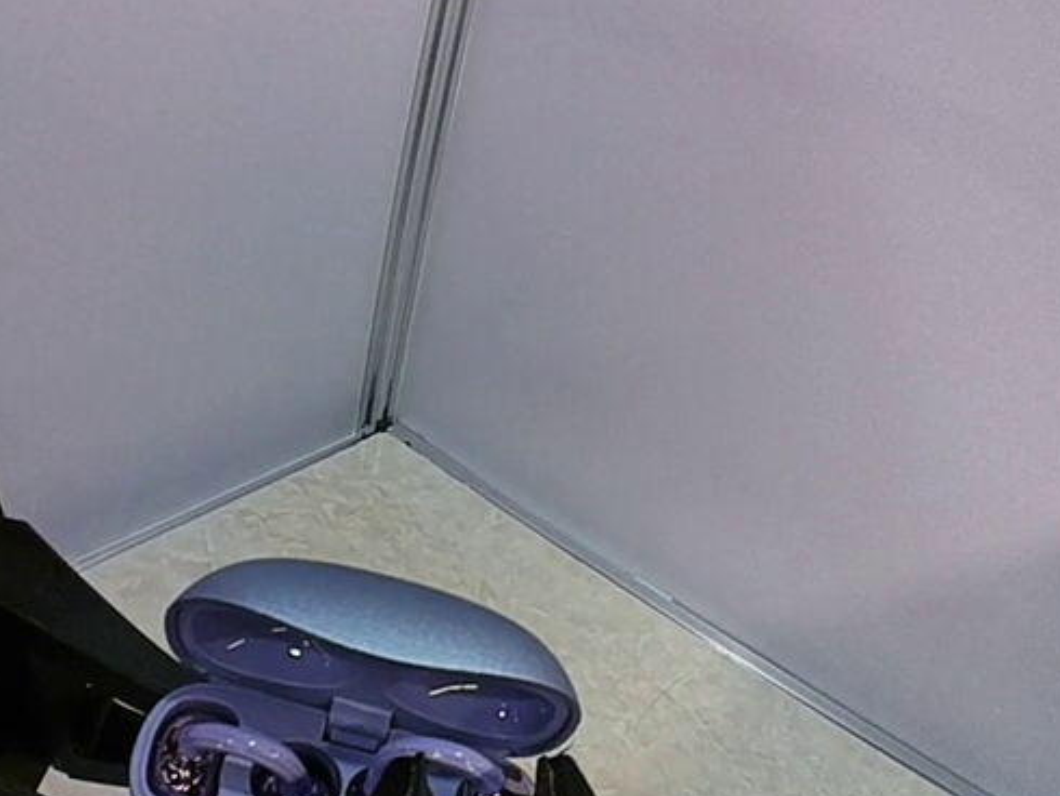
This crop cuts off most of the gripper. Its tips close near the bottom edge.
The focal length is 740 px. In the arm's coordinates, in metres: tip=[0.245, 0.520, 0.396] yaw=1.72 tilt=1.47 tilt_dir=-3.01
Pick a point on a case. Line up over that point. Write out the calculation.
Case: pixel (340, 660)
Going straight down, the gripper lands at: (478, 788)
Gap right in the image ~ -0.021 m
Gap up in the image ~ 0.013 m
Image right, in the arm's axes = (cos(yaw), sin(yaw)) = (cos(1.72), sin(1.72)) = (-0.149, 0.989)
Image up, in the arm's axes = (-sin(yaw), cos(yaw)) = (-0.989, -0.149)
Move = gap right * image right + gap up * image up = -0.021 * (-0.149, 0.989) + 0.013 * (-0.989, -0.149) = (-0.010, -0.023) m
Target = tip + move = (0.245, 0.520) + (-0.010, -0.023) = (0.235, 0.497) m
Distance to move = sqrt((-0.010)**2 + (-0.023)**2) = 0.025 m
Already lined up (within 0.02 m)? 0.025 >= 0.02, so no
